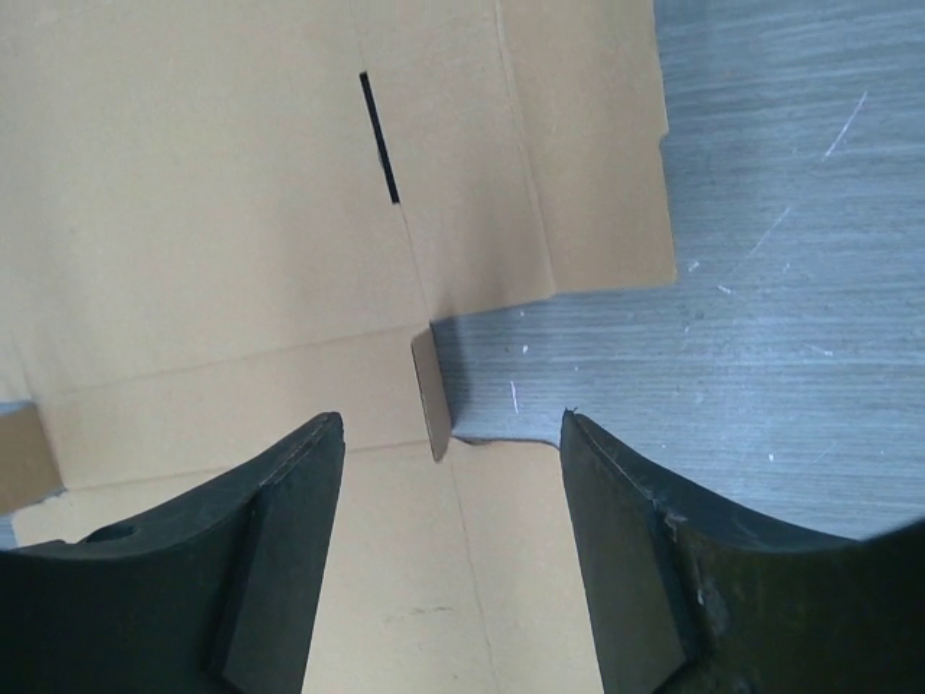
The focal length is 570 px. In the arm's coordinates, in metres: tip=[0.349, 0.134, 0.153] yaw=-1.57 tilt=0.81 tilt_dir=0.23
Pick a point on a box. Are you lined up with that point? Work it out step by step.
Box: pixel (252, 191)
Where the gripper would land, going straight down: (513, 364)
Gap right in the image ≈ -0.140 m
Gap up in the image ≈ 0.090 m
Image right, in the arm's axes = (cos(yaw), sin(yaw)) = (cos(-1.57), sin(-1.57)) = (0.001, -1.000)
Image up, in the arm's axes = (-sin(yaw), cos(yaw)) = (1.000, 0.001)
Move = gap right · image right + gap up · image up = -0.140 · (0.001, -1.000) + 0.090 · (1.000, 0.001) = (0.090, 0.140) m
New position = tip + move = (0.349, 0.134) + (0.090, 0.140) = (0.439, 0.274) m
Distance to move = √(0.090² + 0.140²) = 0.166 m
Lined up (within 0.02 m)? 0.166 ≥ 0.02, so no
